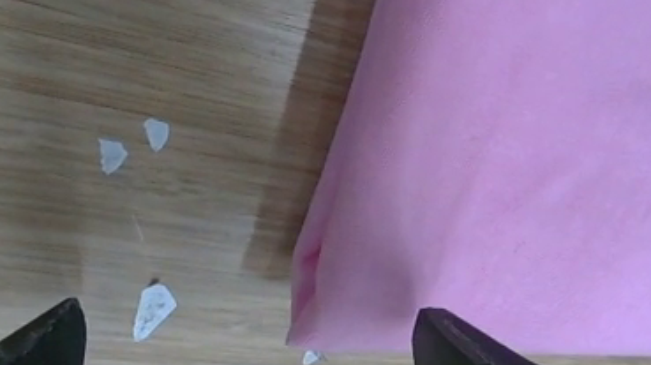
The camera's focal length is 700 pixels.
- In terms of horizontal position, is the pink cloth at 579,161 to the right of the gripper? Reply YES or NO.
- YES
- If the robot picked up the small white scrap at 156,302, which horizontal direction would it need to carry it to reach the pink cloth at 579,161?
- right
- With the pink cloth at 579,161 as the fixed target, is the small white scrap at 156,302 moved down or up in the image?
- up
